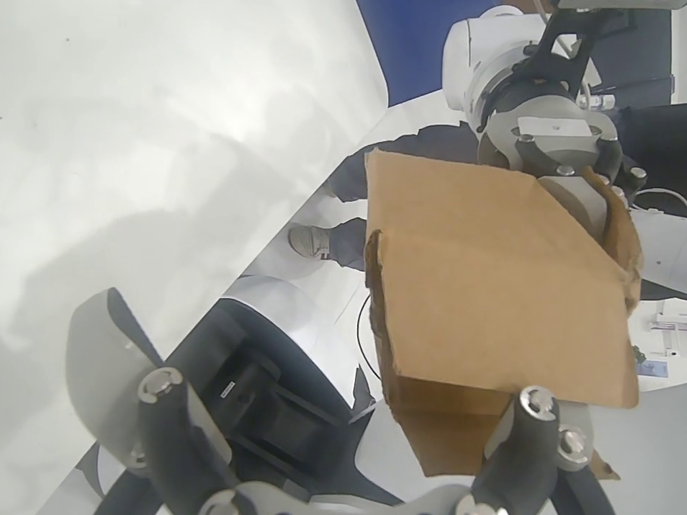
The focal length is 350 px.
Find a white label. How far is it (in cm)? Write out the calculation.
Position in the image: (539, 127)
Endpoints: (518, 125), (589, 128)
Span in pixels = sqrt((589 - 518)^2 + (128 - 125)^2) = 71 px
True span: about 4.0 cm
Depth = focal length * true span / span in pixels = 350 * 4.0 / 71 = 19.7 cm
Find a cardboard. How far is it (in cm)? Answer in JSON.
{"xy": [495, 296], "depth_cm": 9.4}
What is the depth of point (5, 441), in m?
0.21
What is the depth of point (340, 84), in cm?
49.4
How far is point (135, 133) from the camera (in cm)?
28.0
